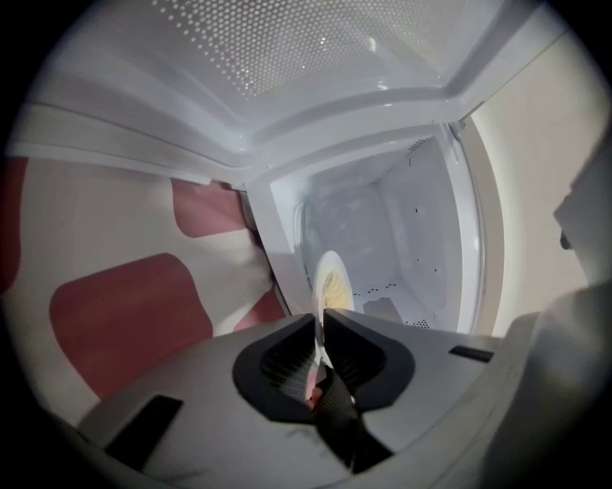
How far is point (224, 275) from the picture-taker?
0.108m

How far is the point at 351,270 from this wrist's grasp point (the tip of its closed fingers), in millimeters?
292

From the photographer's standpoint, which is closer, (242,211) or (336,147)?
(336,147)

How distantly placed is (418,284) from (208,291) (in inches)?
13.30

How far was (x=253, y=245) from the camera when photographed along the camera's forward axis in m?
0.152

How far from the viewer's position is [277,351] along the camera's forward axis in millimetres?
64

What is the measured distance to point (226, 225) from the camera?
121 mm

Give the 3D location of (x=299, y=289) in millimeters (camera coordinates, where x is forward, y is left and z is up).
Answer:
(150, 14, -51)

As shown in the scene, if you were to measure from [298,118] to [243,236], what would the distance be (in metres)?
0.116

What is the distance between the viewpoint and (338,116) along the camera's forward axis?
8.1 centimetres

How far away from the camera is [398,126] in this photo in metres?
0.088

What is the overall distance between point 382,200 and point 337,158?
0.237m

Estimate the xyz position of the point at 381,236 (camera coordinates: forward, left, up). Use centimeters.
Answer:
(35.1, -17.5, 1.5)

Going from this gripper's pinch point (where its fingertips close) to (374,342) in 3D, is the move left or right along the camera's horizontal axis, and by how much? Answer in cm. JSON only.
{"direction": "right", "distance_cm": 2.1}

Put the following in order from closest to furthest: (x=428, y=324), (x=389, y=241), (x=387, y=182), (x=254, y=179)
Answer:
(x=254, y=179) < (x=428, y=324) < (x=387, y=182) < (x=389, y=241)

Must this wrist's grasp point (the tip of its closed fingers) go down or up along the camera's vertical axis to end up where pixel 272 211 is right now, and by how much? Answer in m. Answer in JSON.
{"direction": "up", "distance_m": 0.083}

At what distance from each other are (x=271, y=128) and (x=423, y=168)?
0.172 m

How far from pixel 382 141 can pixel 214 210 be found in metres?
0.160

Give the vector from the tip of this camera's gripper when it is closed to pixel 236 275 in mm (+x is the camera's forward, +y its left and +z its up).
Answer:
(11, 77, 23)

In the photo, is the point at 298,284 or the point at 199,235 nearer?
the point at 199,235

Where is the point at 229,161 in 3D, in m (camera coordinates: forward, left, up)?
(0.100, 0.068, 0.066)

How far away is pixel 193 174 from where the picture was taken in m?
0.089

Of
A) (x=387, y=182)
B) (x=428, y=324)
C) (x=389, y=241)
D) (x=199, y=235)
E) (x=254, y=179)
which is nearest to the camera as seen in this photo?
(x=199, y=235)

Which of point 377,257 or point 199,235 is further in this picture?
point 377,257

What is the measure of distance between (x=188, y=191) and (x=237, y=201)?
0.055m

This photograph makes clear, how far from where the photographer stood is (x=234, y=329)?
105 mm

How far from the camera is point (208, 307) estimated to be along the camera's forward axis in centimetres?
8.7
